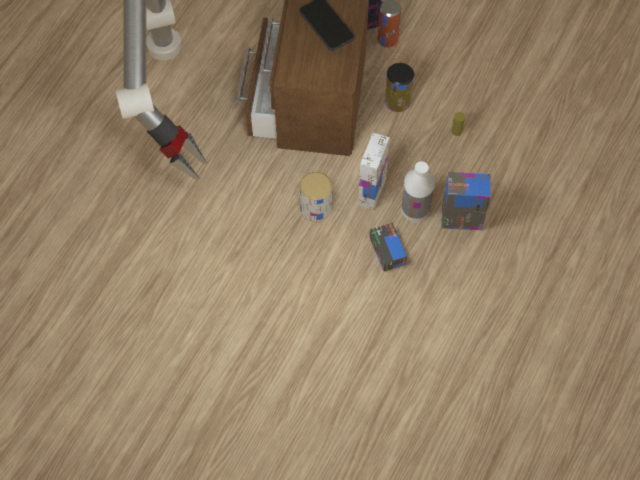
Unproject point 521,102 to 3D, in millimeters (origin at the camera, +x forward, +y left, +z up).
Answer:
(2907, -499, 340)

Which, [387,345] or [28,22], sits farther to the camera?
[28,22]

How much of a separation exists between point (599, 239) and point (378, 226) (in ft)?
1.686

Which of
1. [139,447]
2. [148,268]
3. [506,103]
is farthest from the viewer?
[506,103]

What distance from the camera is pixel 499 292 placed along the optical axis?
2669 mm

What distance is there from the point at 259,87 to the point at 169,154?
0.300 meters

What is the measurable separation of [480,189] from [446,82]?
0.433 metres

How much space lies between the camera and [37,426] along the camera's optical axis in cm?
252.6

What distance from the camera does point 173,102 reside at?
2.909m

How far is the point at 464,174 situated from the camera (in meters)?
2.625

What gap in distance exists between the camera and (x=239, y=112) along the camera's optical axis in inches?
113.99

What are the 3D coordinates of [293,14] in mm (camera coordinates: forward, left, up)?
(2703, 61, 519)

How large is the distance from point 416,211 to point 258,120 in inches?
17.10

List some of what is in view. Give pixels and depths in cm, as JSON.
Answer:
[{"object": "phone", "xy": [327, 24], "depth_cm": 268.0}, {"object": "box", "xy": [466, 200], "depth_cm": 262.1}]

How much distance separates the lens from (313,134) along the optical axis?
2.771 m

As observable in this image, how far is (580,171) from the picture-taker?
2815 millimetres

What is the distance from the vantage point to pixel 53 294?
2670mm

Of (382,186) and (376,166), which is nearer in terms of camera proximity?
(376,166)
